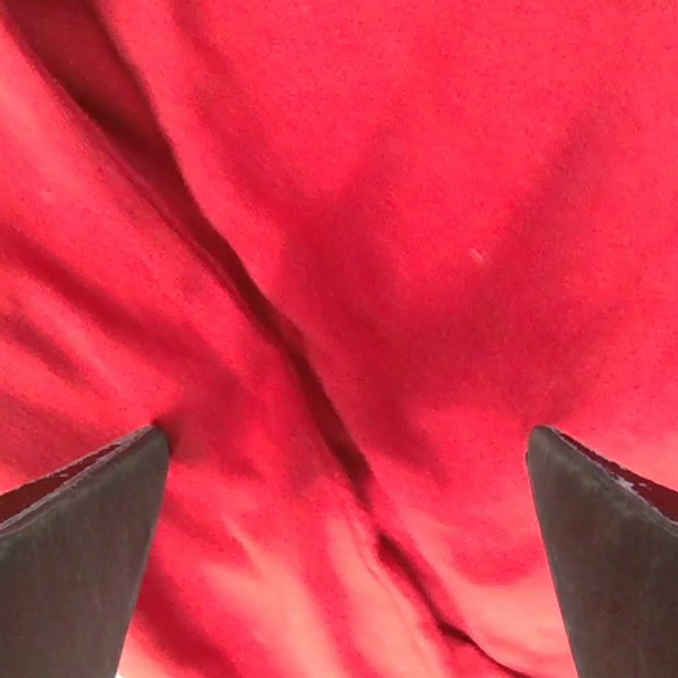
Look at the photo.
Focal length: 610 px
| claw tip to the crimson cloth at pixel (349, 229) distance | 51 millimeters |
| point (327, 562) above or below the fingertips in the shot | below |
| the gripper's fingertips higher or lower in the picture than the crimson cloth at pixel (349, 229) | lower |
